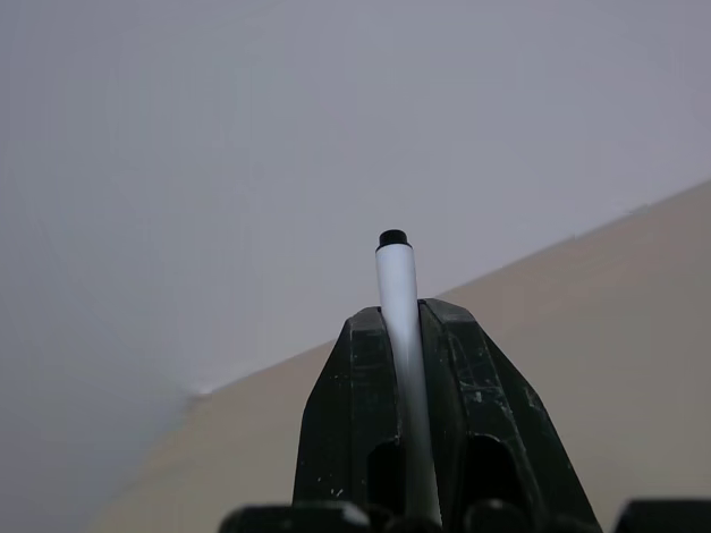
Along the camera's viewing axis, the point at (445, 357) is 7 centimeters out.
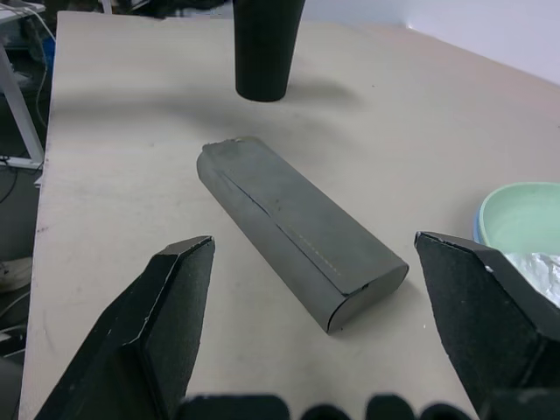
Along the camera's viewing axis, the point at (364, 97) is 45 centimeters out.
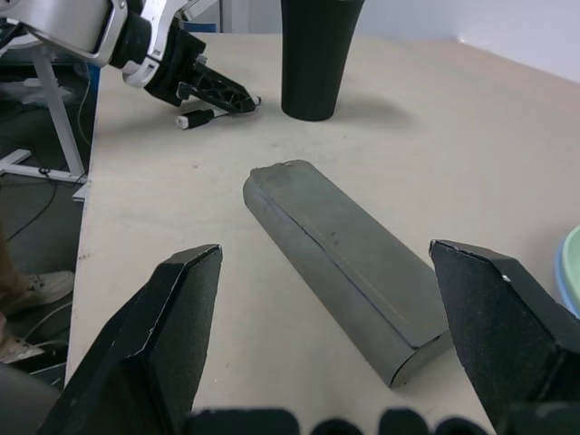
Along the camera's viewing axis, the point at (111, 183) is 27 centimeters out.
